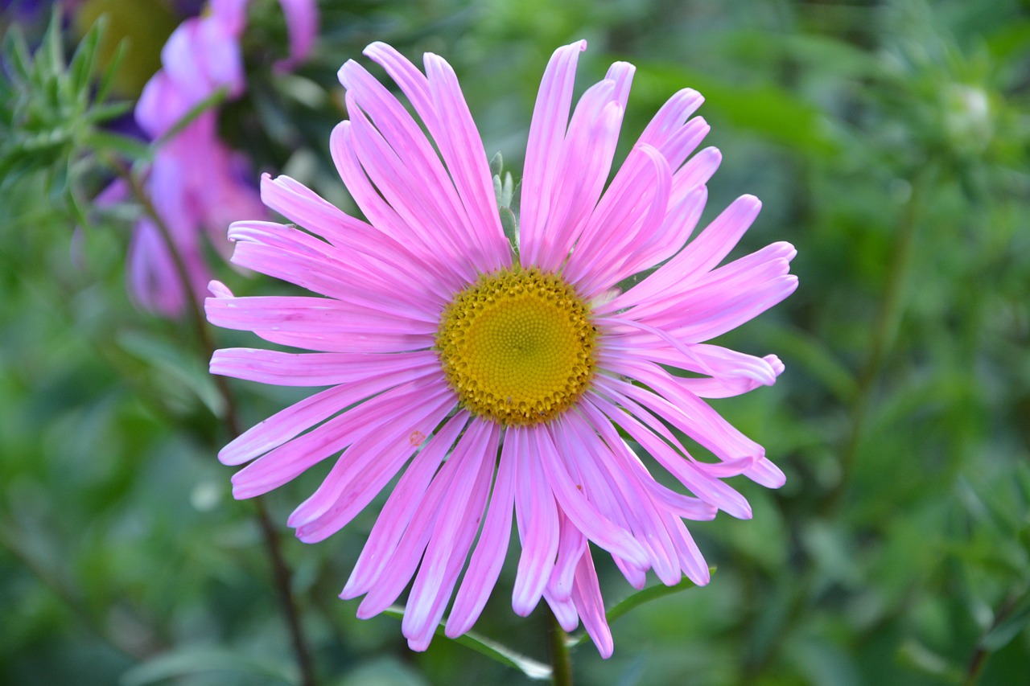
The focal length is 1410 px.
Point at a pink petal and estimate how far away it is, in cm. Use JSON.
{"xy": [546, 145], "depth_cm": 18.2}
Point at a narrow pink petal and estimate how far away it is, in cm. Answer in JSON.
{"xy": [451, 535], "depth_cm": 19.1}
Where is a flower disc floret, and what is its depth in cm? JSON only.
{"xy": [517, 346], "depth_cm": 20.9}
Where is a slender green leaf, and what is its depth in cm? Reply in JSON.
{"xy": [490, 650], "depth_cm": 17.9}
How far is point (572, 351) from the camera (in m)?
0.204
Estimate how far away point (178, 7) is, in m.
0.265
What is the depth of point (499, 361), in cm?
20.7
